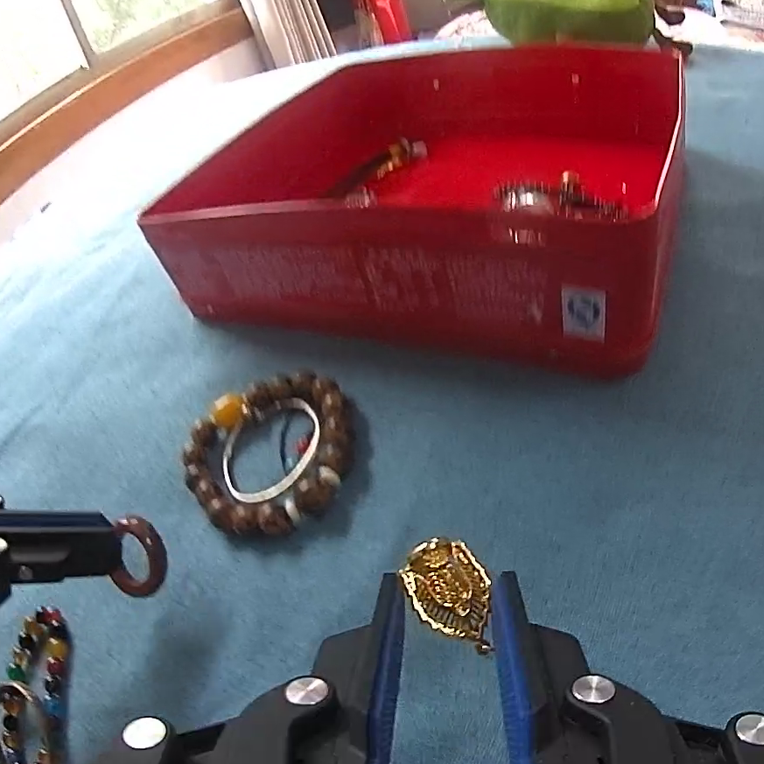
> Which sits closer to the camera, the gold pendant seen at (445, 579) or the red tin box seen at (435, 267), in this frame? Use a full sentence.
Comparing how far the gold pendant seen at (445, 579) and the red tin box seen at (435, 267) are from the camera, the nearer is the gold pendant.
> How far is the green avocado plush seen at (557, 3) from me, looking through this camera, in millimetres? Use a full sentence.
The distance from the camera to the green avocado plush seen at (557, 3) is 392 millimetres.
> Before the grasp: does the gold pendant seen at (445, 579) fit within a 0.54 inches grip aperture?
No.
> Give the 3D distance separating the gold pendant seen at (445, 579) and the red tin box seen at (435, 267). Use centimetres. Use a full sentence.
The actual distance between the gold pendant seen at (445, 579) and the red tin box seen at (435, 267) is close to 11.0 centimetres.
